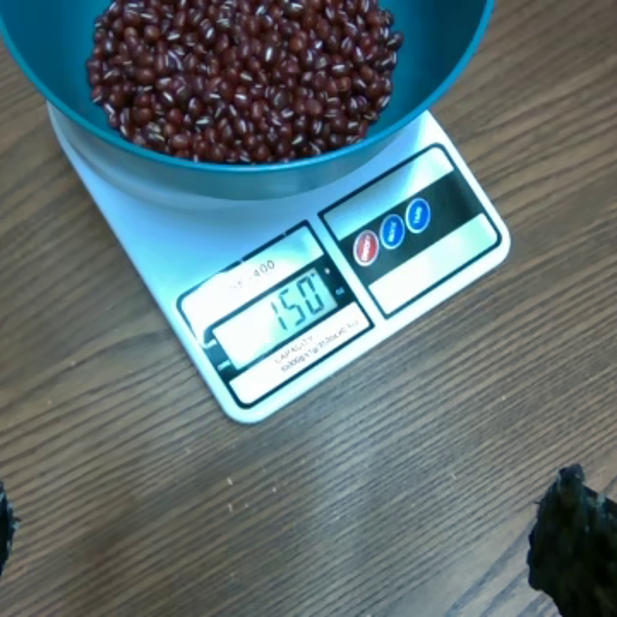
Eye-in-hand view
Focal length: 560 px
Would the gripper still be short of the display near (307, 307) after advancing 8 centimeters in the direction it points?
yep
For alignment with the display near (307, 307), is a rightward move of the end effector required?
yep
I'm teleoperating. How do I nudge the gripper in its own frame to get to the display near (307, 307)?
1.1 centimeters to the right, 3.3 centimeters down, 14.7 centimeters forward
